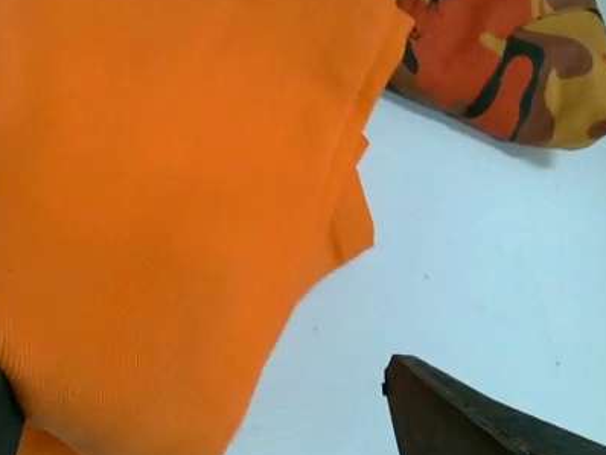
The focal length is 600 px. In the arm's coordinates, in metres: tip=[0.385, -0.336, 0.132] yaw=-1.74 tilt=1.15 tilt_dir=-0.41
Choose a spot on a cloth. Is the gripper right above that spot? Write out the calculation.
Cloth: at (509, 54)
Where the gripper would land: (149, 379)
Error right in the image ≈ 0.234 m
Error up in the image ≈ 0.204 m
Image right, in the arm's axes = (cos(yaw), sin(yaw)) = (cos(-1.74), sin(-1.74)) = (-0.168, -0.986)
Image up, in the arm's axes = (-sin(yaw), cos(yaw)) = (0.986, -0.168)
Move = error right * image right + error up * image up = 0.234 * (-0.168, -0.986) + 0.204 * (0.986, -0.168) = (0.162, -0.265) m
Goal = tip + move = (0.385, -0.336) + (0.162, -0.265) = (0.547, -0.601) m
Distance to move = sqrt(0.162^2 + (-0.265)^2) = 0.311 m
Lined up (within 0.02 m)? 0.311 >= 0.02, so no
